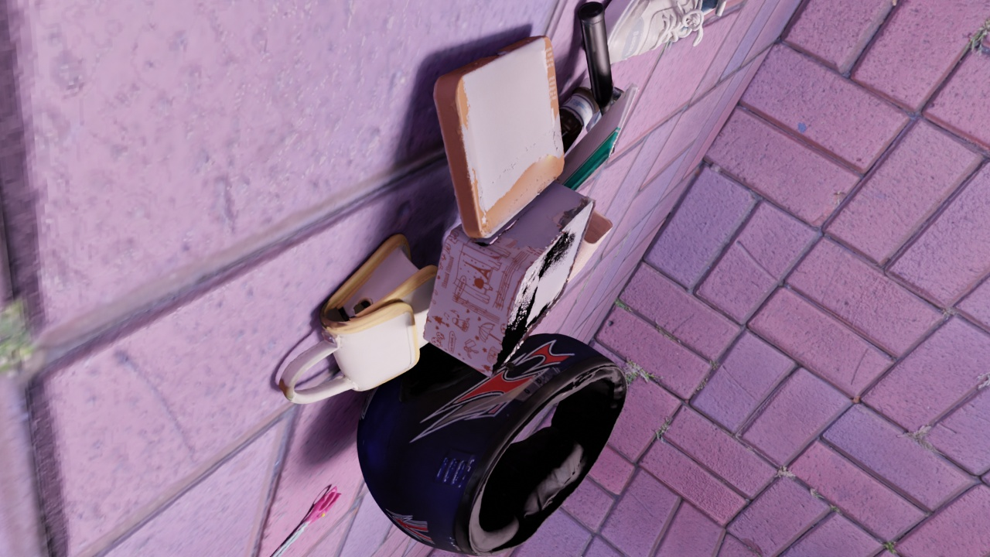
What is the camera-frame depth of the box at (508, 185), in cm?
63.4
